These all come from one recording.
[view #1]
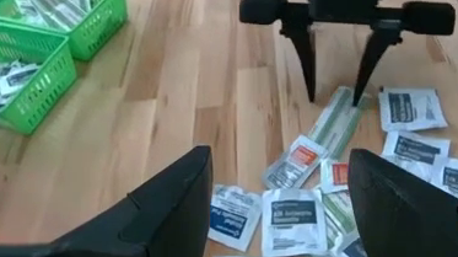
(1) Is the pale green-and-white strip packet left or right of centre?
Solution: right
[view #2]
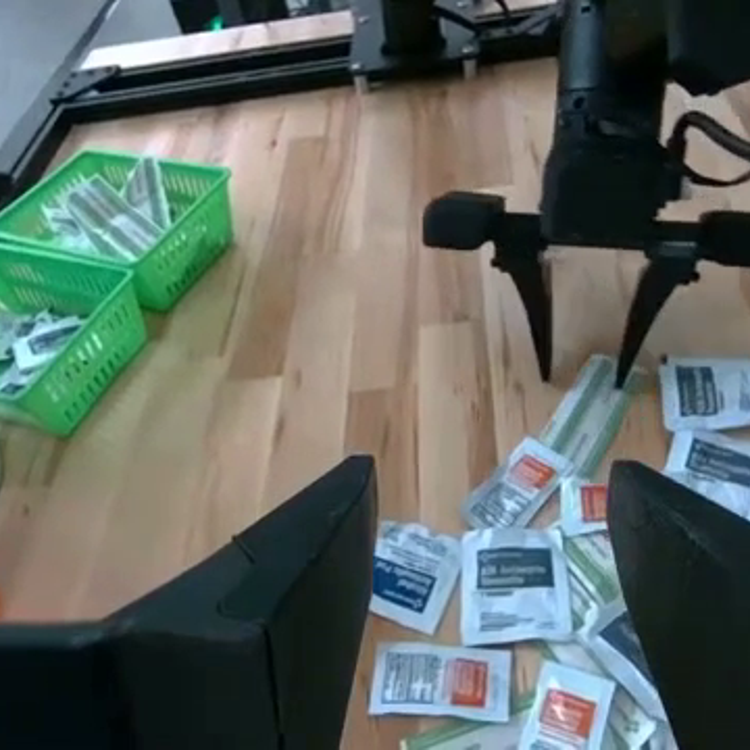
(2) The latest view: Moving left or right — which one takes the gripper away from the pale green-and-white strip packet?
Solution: left
